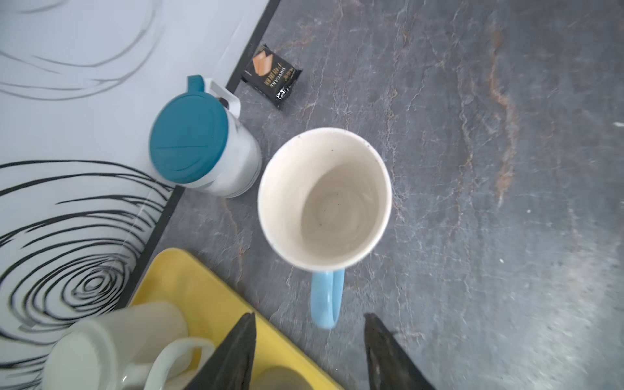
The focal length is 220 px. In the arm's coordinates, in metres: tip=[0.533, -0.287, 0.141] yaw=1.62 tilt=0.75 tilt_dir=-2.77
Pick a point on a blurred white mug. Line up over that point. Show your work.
Blurred white mug: at (111, 337)
Where the gripper would land: (326, 304)
Offset right in the picture: about -0.192 m
Offset up in the picture: about -0.035 m
Picture right, in the arm's axes = (cos(yaw), sin(yaw)) = (cos(1.62), sin(1.62)) = (-0.049, 0.999)
Picture up, in the arm's axes = (-sin(yaw), cos(yaw)) = (-0.999, -0.049)
Move = offset right * picture right + offset up * picture up = -0.192 * (-0.049, 0.999) + (-0.035) * (-0.999, -0.049) = (0.044, -0.190) m
Target = tip + move = (0.533, -0.287) + (0.044, -0.190) = (0.577, -0.477) m
Length of the move = sqrt(0.044^2 + (-0.190)^2) = 0.195 m
Lined up before moving (within 0.02 m)? 0.195 >= 0.02, so no
